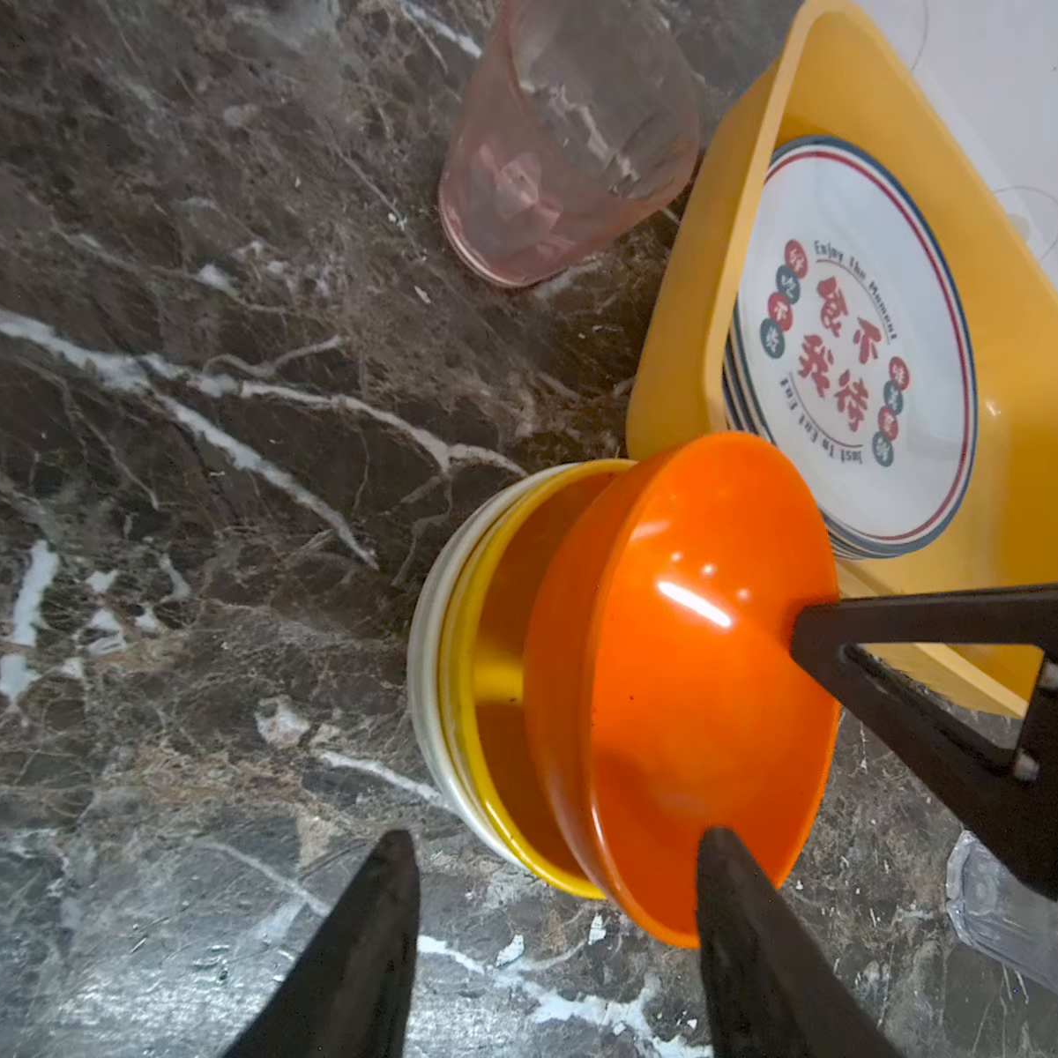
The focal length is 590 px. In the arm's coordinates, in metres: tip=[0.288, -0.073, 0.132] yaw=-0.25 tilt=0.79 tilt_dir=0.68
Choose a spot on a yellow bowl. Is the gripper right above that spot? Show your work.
Yellow bowl: pixel (495, 642)
Where the gripper would land: (357, 740)
Error right in the picture ≈ 0.011 m
Error up in the picture ≈ 0.033 m
Picture right, in the arm's axes = (cos(yaw), sin(yaw)) = (cos(-0.25), sin(-0.25)) = (0.969, -0.247)
Picture up, in the arm's axes = (-sin(yaw), cos(yaw)) = (0.247, 0.969)
Move = error right × picture right + error up × picture up = 0.011 × (0.969, -0.247) + 0.033 × (0.247, 0.969) = (0.019, 0.029) m
Goal = tip + move = (0.288, -0.073) + (0.019, 0.029) = (0.307, -0.044) m
Distance to move = √(0.019² + 0.029²) = 0.035 m
Lined up (within 0.02 m)? 0.035 ≥ 0.02, so no
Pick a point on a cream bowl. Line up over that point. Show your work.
Cream bowl: pixel (428, 642)
Where the gripper would land: (357, 740)
Error right in the picture ≈ 0.002 m
Error up in the picture ≈ 0.033 m
Picture right, in the arm's axes = (cos(yaw), sin(yaw)) = (cos(-0.25), sin(-0.25)) = (0.969, -0.247)
Picture up, in the arm's axes = (-sin(yaw), cos(yaw)) = (0.247, 0.969)
Move = error right × picture right + error up × picture up = 0.002 × (0.969, -0.247) + 0.033 × (0.247, 0.969) = (0.010, 0.031) m
Goal = tip + move = (0.288, -0.073) + (0.010, 0.031) = (0.298, -0.042) m
Distance to move = √(0.010² + 0.031²) = 0.033 m
Lined up already (within 0.02 m)? 0.033 ≥ 0.02, so no
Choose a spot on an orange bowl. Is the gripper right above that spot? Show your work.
Orange bowl: pixel (679, 677)
Where the gripper would land: (357, 740)
Error right in the picture ≈ 0.077 m
Error up in the picture ≈ 0.021 m
Picture right, in the arm's axes = (cos(yaw), sin(yaw)) = (cos(-0.25), sin(-0.25)) = (0.969, -0.247)
Picture up, in the arm's axes = (-sin(yaw), cos(yaw)) = (0.247, 0.969)
Move = error right × picture right + error up × picture up = 0.077 × (0.969, -0.247) + 0.021 × (0.247, 0.969) = (0.080, 0.001) m
Goal = tip + move = (0.288, -0.073) + (0.080, 0.001) = (0.368, -0.072) m
Distance to move = √(0.080² + 0.001²) = 0.080 m
Lined up (within 0.02 m)? 0.080 ≥ 0.02, so no
